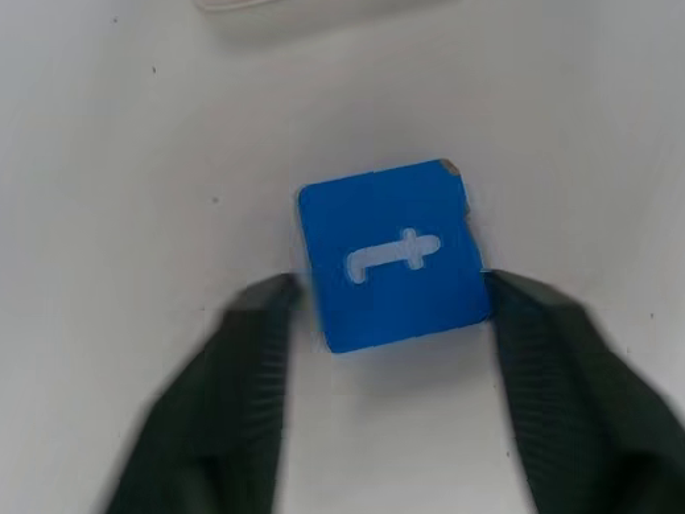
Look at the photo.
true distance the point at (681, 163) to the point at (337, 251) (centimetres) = 7.9
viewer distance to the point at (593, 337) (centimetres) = 7.1
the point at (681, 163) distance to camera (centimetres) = 11.0
